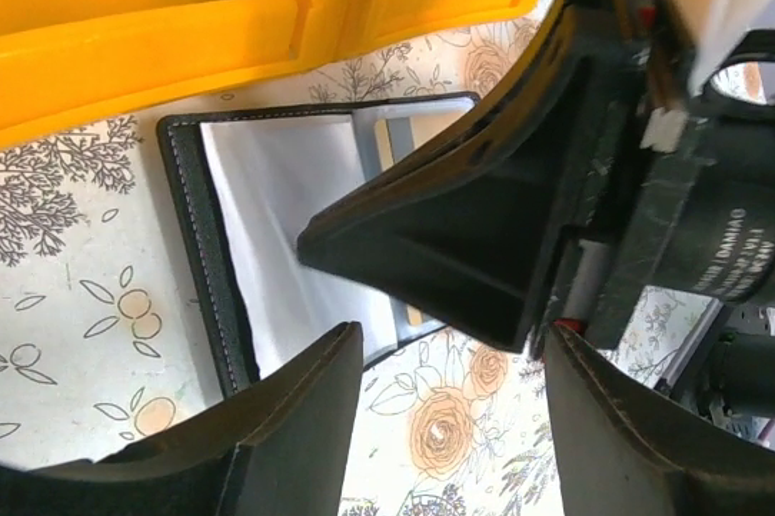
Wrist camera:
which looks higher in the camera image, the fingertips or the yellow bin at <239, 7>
the yellow bin at <239, 7>

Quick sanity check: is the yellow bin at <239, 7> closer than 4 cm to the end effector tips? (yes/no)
no

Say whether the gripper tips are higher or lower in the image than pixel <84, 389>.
higher

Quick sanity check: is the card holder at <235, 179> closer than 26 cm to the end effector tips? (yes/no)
yes

